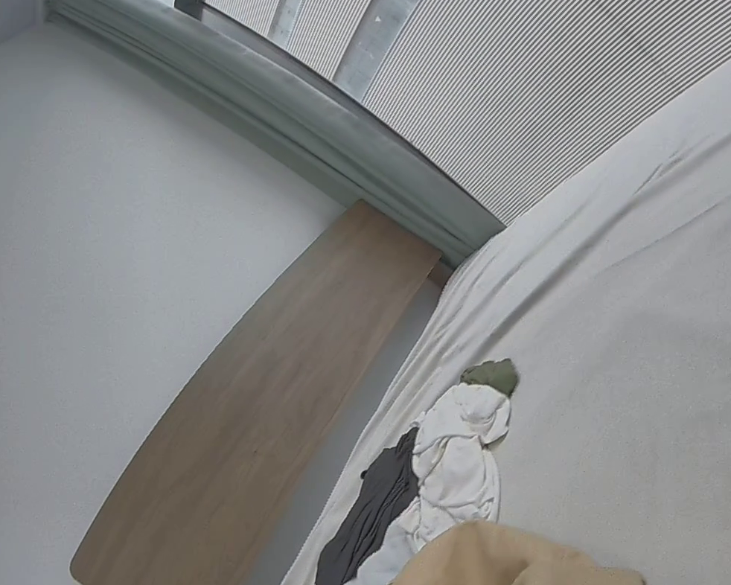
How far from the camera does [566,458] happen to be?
304 mm

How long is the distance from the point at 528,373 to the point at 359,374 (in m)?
0.731

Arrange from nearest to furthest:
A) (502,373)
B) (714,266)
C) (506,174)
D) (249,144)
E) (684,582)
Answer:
(684,582), (714,266), (502,373), (506,174), (249,144)

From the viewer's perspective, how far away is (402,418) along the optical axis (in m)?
0.823

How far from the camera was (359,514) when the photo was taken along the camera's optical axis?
1.872 feet

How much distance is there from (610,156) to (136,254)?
4.479 feet

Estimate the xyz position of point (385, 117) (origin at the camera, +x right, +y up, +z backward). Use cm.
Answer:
(5.4, 64.7, -143.1)

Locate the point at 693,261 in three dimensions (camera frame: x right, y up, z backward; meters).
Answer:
(0.335, 0.054, -0.319)

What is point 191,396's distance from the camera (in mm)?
989

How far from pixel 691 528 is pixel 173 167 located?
1.678m

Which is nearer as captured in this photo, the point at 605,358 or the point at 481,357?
the point at 605,358

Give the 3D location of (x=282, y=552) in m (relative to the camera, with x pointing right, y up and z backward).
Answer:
(-0.251, -0.653, -0.866)

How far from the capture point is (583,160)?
3.609ft

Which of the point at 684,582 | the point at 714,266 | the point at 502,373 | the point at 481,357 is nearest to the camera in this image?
the point at 684,582

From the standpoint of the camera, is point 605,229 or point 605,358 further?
point 605,229

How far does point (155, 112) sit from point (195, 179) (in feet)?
1.390

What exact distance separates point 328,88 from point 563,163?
0.891 metres

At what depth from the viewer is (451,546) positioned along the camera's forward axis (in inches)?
9.45

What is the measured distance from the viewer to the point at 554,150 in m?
1.145

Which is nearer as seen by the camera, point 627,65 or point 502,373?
point 502,373

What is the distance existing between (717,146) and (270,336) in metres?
1.118

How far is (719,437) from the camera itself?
17.4 centimetres

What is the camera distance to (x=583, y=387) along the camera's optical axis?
0.357 metres
